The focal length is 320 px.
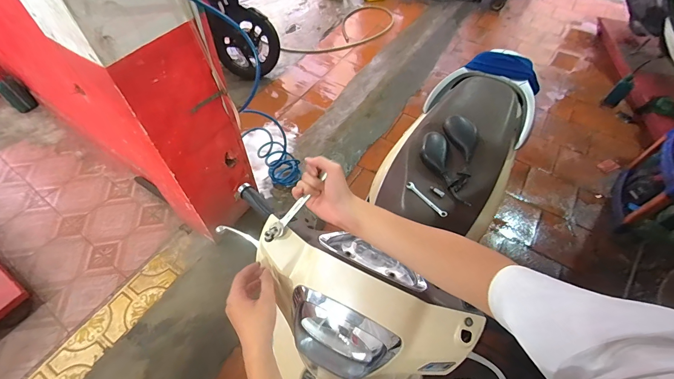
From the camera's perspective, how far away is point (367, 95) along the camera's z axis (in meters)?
2.329

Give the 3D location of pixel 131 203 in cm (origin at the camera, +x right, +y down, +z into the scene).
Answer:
(-116.1, 8.0, 180.9)

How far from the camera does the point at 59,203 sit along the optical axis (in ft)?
5.971

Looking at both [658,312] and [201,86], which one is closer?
[658,312]

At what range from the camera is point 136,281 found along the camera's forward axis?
1549mm

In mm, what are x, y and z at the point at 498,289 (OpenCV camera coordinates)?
(205, 127, 408)

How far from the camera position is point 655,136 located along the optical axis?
2.027m

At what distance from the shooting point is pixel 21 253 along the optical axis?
1.613m

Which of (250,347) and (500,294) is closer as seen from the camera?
(500,294)

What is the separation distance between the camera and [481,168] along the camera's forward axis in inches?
40.32

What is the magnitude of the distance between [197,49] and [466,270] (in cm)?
102.3

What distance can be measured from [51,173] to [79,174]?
0.165m

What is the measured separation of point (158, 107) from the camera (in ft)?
3.313

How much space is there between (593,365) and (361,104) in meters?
2.089

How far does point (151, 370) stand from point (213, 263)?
49.8 centimetres

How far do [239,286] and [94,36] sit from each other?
72.2 cm

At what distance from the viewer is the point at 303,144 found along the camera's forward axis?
2145mm

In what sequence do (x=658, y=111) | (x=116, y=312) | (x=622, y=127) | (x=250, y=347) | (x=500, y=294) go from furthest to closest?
(x=622, y=127) > (x=658, y=111) > (x=116, y=312) > (x=250, y=347) > (x=500, y=294)

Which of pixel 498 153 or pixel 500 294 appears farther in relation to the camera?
pixel 498 153

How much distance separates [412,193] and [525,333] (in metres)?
0.660

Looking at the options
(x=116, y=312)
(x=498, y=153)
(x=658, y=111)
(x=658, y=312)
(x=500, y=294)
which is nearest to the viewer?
(x=658, y=312)

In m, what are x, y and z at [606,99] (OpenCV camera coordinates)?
(1.807, -0.606, 2.149)

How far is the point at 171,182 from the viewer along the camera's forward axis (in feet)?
4.106
